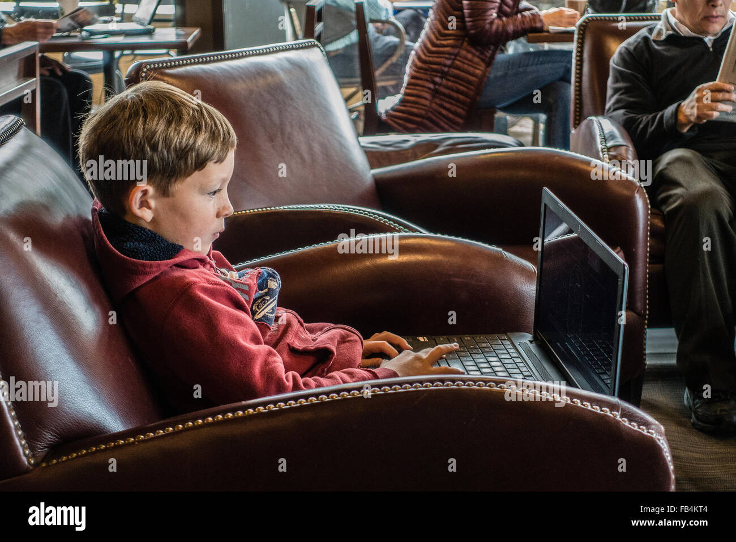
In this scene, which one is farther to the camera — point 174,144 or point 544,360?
point 544,360

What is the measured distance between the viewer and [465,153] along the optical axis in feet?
5.86

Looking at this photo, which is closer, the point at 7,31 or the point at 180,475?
the point at 180,475

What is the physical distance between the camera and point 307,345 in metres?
1.12

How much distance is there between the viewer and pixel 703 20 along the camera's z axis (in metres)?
2.11

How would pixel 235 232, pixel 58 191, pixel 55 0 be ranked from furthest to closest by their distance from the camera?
pixel 55 0
pixel 235 232
pixel 58 191

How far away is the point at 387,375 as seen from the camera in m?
1.02

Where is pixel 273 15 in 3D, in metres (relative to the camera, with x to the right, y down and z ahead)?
(-0.51, -1.37, 4.05)

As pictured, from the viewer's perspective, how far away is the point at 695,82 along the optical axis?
2.13 metres

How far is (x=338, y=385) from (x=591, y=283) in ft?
1.48

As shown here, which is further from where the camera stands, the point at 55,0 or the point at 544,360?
the point at 55,0

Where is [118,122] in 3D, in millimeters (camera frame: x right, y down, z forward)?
(-299, -178, 900)

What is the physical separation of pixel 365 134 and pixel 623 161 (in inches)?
58.0

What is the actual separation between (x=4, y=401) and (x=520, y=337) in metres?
0.83

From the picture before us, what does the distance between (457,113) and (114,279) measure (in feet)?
7.24

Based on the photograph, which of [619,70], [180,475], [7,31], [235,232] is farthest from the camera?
[7,31]

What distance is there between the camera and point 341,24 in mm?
3297

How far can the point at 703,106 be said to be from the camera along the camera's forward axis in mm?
1900

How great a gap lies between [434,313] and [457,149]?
0.89m

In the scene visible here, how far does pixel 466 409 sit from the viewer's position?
0.79 m

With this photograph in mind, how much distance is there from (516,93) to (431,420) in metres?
2.45

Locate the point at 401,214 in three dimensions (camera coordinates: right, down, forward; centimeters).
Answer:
(8, -14, 181)

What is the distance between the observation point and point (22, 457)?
750 mm
